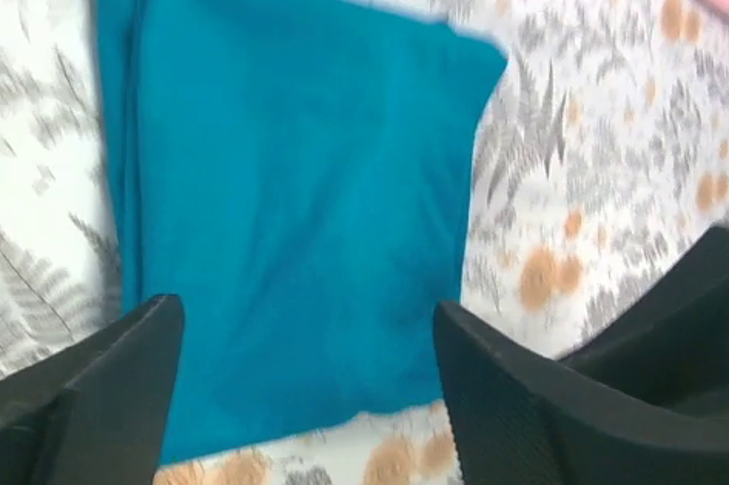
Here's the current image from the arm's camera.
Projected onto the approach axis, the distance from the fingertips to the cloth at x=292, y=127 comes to 13 centimeters.
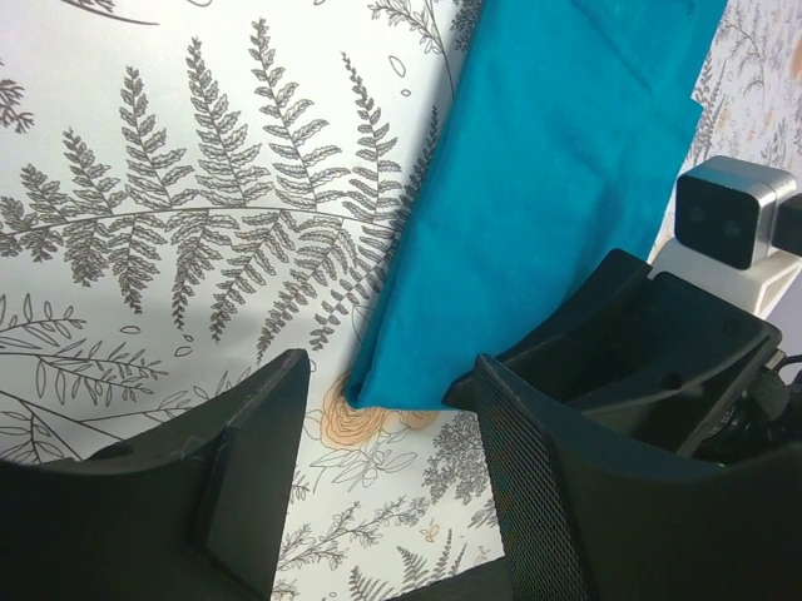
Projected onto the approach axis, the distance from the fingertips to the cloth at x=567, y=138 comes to 11 centimeters.
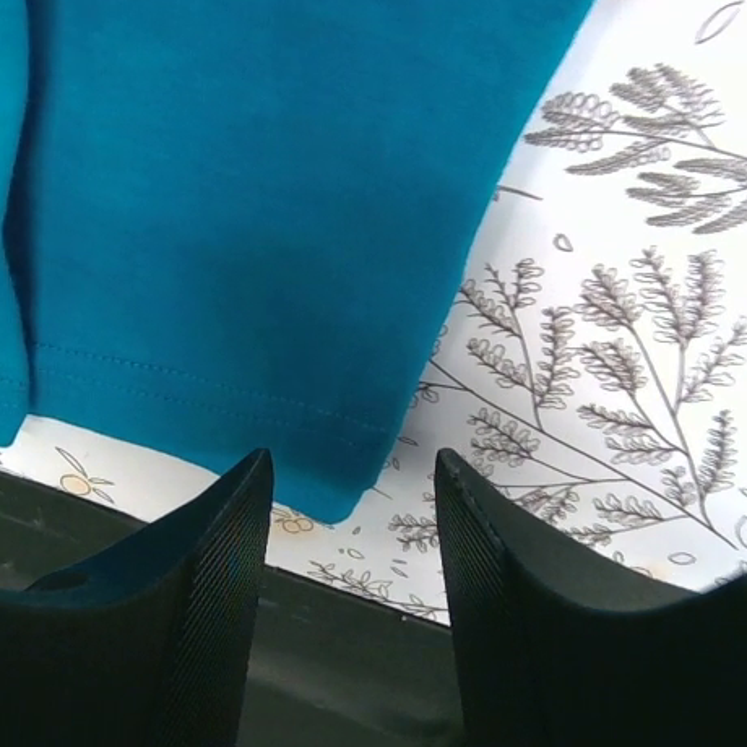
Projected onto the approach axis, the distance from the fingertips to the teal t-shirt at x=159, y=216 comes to 3 centimeters.
